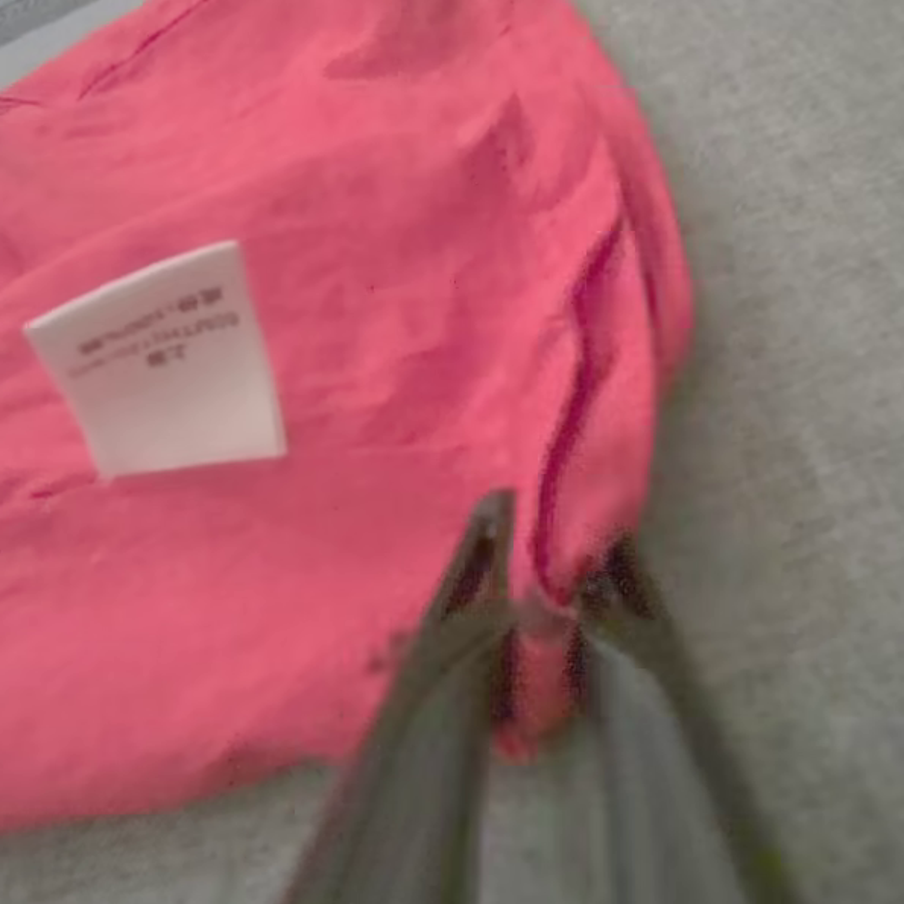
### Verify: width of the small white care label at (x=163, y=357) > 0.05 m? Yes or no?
No.

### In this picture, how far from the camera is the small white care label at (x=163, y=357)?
About 9.9 cm.

